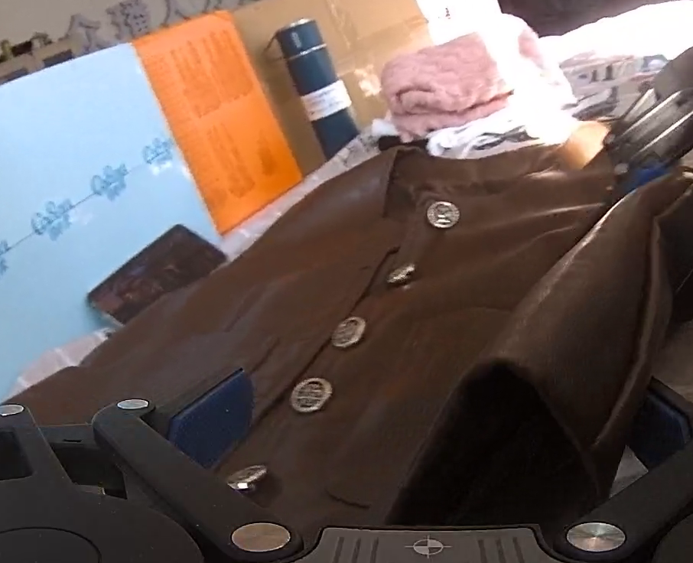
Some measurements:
Would the brown leather jacket @ (353,271) be more than 60 cm from the camera in this shot?
No
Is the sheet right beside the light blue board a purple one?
No, the sheet beside the light blue board is orange.
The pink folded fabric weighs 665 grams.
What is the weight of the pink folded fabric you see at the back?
665 grams.
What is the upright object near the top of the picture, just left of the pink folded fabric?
It is a dark blue cylindrical container, like a bottle, with a white label.
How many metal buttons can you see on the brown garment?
There are five metal buttons visible on the brown garment.
Which lies at a shorter distance from the camera: the spot at (0,301) or the pink folded garment @ (452,80)?
The spot at (0,301)
